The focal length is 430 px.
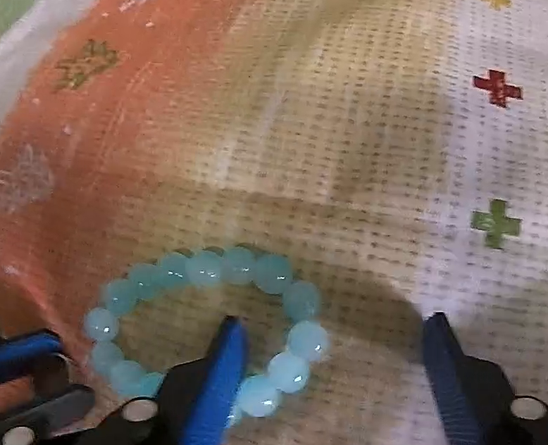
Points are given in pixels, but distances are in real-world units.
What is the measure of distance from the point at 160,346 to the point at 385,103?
11.3cm

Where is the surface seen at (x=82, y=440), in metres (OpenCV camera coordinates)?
(-0.038, 0.040, 0.069)

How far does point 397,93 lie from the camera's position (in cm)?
15.0

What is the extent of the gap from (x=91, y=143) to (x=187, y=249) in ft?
0.24

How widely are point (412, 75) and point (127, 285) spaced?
0.13 m

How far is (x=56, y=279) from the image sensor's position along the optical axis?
14.7 centimetres

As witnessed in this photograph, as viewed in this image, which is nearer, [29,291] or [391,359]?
[391,359]

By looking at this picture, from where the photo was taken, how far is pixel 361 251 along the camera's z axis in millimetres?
128

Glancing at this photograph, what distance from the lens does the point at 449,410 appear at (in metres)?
0.09

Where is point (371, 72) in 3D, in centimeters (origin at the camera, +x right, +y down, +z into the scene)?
(3.6, -5.8, 15.6)

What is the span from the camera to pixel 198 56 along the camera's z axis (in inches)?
7.09

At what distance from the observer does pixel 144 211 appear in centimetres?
15.0

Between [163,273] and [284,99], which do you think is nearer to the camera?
[163,273]

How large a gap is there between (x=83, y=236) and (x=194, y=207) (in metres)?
0.05

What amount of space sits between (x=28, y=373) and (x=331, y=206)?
12.3 centimetres

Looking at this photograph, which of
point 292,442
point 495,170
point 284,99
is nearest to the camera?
point 292,442

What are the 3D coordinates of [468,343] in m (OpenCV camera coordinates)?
(0.054, 0.034, 0.110)

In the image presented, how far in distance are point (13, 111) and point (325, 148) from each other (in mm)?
169

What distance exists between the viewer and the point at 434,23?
0.16m

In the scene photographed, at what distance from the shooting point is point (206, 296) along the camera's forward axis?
13.2cm

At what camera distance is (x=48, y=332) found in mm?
136

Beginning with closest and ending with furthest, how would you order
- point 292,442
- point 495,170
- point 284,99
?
point 292,442
point 495,170
point 284,99
